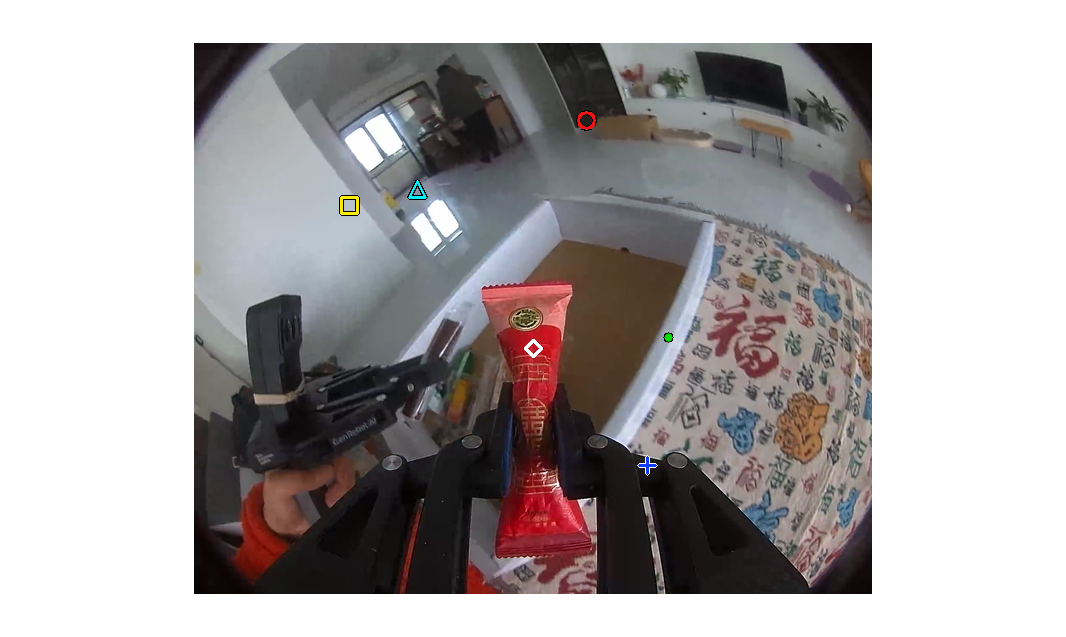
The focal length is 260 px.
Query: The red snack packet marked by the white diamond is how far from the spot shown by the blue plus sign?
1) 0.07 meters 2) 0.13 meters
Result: 1
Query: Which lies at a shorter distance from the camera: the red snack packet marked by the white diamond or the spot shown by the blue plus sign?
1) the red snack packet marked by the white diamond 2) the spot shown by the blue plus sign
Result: 2
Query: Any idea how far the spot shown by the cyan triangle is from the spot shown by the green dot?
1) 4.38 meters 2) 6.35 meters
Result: 1
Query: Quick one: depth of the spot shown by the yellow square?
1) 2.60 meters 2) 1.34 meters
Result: 2
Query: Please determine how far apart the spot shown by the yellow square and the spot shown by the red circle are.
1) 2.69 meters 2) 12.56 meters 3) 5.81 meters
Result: 1
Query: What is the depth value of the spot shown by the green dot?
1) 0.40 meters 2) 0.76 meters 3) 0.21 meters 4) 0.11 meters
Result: 3
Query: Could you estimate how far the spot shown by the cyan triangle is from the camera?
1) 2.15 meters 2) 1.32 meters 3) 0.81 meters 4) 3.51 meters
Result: 4
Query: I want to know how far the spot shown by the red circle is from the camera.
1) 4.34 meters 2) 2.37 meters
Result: 2
